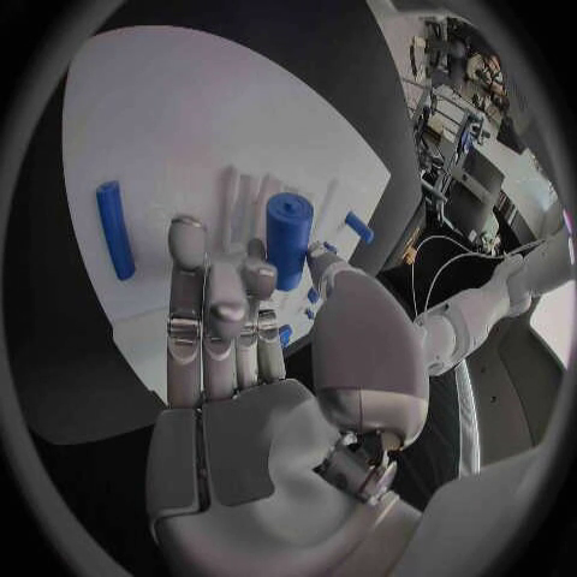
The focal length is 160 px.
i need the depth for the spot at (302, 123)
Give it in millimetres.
approximately 104 mm
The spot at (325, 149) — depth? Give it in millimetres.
approximately 130 mm
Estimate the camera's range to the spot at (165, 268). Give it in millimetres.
approximately 108 mm
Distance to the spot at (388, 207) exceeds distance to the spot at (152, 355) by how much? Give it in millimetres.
approximately 163 mm
